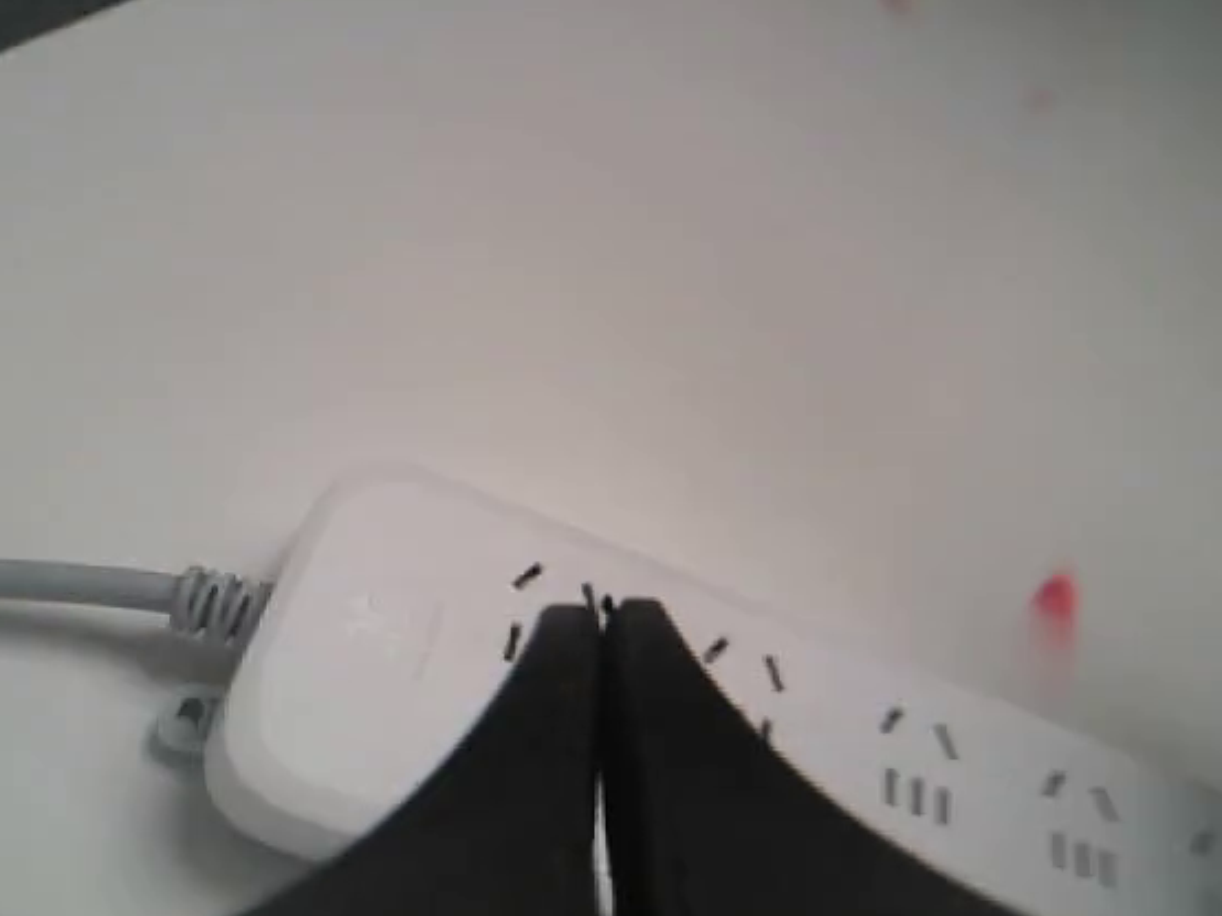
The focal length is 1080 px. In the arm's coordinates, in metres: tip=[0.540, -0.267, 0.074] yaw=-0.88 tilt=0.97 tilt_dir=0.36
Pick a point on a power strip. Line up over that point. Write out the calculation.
Power strip: pixel (377, 644)
Spot straight below the gripper: (337, 885)
Offset right in the image ≈ -0.004 m
Offset up in the image ≈ 0.039 m
Image right, in the arm's axes = (cos(yaw), sin(yaw)) = (cos(-0.88), sin(-0.88)) = (0.637, -0.771)
Image up, in the arm's axes = (-sin(yaw), cos(yaw)) = (0.771, 0.637)
Move = offset right · image right + offset up · image up = -0.004 · (0.637, -0.771) + 0.039 · (0.771, 0.637) = (0.028, 0.028) m
Goal = tip + move = (0.540, -0.267) + (0.028, 0.028) = (0.568, -0.239) m
Distance to move = √(0.028² + 0.028²) = 0.040 m
Lined up before moving (within 0.02 m)? 0.040 ≥ 0.02, so no
